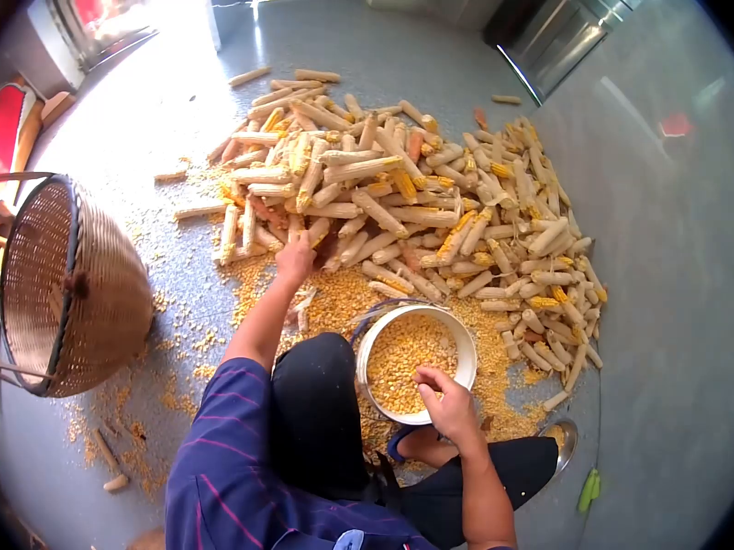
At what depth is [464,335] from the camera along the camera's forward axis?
0.595 metres

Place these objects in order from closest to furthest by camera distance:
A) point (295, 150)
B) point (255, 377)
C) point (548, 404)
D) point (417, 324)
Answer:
point (255, 377) < point (417, 324) < point (295, 150) < point (548, 404)

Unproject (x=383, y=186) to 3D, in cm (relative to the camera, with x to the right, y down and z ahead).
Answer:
(4.3, -22.9, 70.7)

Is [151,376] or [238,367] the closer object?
[238,367]

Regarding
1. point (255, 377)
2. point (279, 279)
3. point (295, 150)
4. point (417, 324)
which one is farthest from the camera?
point (295, 150)

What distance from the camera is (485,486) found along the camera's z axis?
1.023 feet

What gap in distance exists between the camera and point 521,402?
2.762 ft

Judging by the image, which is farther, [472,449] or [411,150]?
[411,150]

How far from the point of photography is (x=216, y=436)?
20.2 cm

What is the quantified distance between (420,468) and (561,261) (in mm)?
787

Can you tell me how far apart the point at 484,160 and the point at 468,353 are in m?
0.620

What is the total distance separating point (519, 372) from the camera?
0.851m

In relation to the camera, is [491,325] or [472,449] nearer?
[472,449]

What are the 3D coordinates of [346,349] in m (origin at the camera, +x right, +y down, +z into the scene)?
(-0.029, 0.105, 0.385)

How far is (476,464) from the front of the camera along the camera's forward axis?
331 millimetres

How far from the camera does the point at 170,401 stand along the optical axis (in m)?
0.640

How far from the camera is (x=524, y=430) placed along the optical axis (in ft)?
2.701

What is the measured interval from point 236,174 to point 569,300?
109.1cm

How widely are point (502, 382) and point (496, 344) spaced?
14.0 centimetres

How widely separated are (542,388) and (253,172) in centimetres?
123.2

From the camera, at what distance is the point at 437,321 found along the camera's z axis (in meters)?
0.636

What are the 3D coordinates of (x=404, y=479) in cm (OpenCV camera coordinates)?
(11.7, 64.2, 71.0)

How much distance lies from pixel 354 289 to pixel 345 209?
8.97 inches
